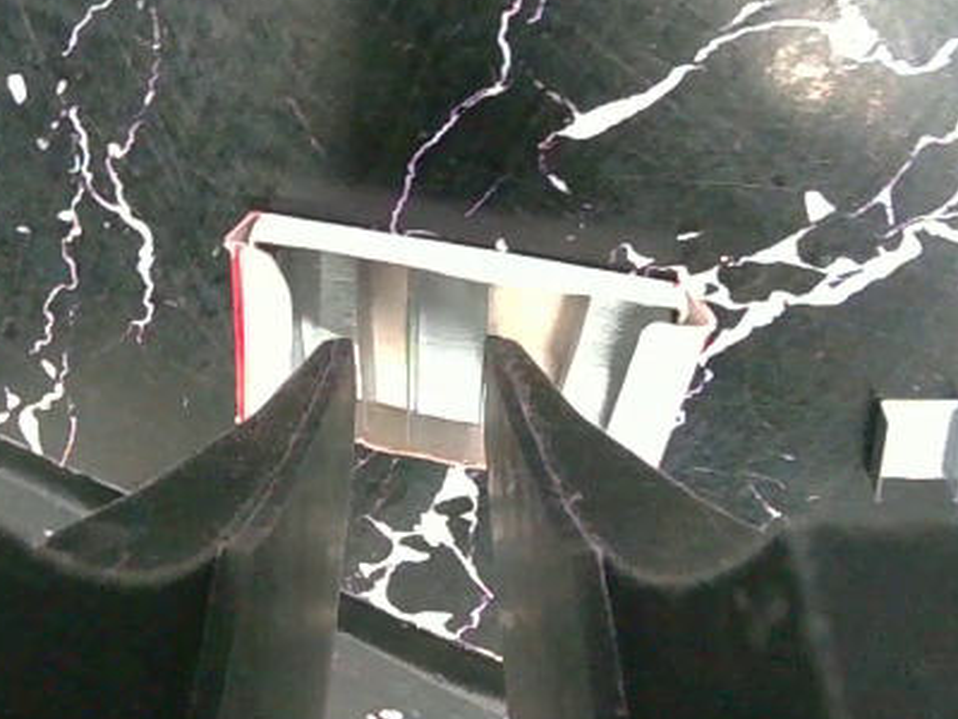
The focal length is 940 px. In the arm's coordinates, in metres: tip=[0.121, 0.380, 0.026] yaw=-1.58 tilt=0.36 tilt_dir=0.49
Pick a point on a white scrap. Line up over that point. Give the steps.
White scrap: at (918, 442)
Spot straight below the gripper: (428, 331)
Offset right in the picture ≈ 0.081 m
Offset up in the picture ≈ -0.013 m
Picture right, in the arm's axes = (cos(yaw), sin(yaw)) = (cos(-1.58), sin(-1.58)) = (-0.009, -1.000)
Picture up, in the arm's axes = (-sin(yaw), cos(yaw)) = (1.000, -0.009)
Move = offset right × picture right + offset up × picture up = 0.081 × (-0.009, -1.000) + (-0.013) × (1.000, -0.009) = (-0.014, -0.081) m
New position = tip + move = (0.121, 0.380) + (-0.014, -0.081) = (0.107, 0.299) m
Length of the move = √((-0.014)² + (-0.081)²) = 0.082 m
Lined up already (within 0.02 m)? 0.082 ≥ 0.02, so no
